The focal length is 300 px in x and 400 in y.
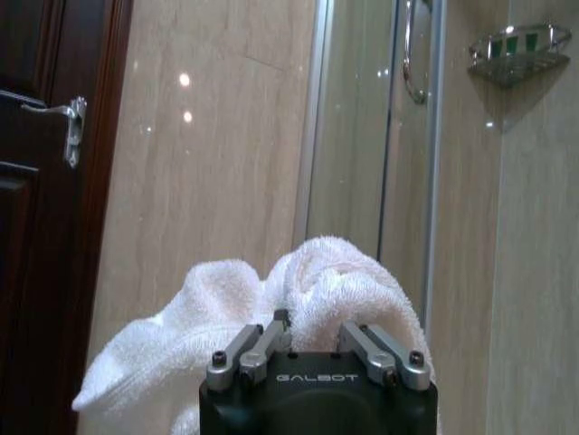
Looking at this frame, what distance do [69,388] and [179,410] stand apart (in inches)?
28.39

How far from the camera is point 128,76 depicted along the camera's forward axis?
30.35 inches

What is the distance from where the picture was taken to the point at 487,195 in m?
1.239

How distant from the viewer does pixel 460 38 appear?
1219 mm

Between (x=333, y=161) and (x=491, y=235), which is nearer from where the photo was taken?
(x=333, y=161)

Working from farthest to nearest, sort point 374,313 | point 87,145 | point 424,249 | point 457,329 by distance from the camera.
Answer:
point 457,329, point 87,145, point 424,249, point 374,313

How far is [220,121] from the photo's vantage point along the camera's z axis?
850 mm

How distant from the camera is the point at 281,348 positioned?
0.514 ft

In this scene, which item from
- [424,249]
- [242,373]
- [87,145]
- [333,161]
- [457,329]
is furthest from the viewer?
[457,329]

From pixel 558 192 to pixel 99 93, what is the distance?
1.523 meters

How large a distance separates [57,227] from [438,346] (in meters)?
1.288

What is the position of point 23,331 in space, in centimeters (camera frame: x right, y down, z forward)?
(-70.6, 21.6, 75.9)

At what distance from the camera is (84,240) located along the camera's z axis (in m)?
0.708

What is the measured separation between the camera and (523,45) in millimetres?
1143

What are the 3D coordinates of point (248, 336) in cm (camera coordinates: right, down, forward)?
(-2.3, 4.5, 15.0)

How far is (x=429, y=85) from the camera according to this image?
0.522m

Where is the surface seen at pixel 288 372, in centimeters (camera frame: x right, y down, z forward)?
(-0.2, 5.0, 12.9)

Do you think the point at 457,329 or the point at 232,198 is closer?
the point at 232,198

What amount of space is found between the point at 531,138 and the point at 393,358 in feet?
4.749

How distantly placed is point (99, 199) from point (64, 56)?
0.348m

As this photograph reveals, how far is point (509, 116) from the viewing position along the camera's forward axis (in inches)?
50.35

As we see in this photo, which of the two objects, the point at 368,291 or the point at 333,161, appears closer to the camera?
the point at 368,291

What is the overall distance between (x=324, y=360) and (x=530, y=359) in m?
1.340
